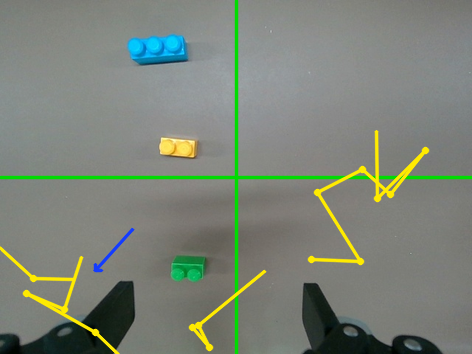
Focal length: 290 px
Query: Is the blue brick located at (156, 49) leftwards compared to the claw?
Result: yep
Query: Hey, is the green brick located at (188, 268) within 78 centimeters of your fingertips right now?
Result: yep
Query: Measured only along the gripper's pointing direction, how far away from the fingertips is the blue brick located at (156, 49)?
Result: About 34 centimeters.
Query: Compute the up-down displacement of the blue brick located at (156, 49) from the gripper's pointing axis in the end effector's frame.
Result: Target offset 26 centimeters up.
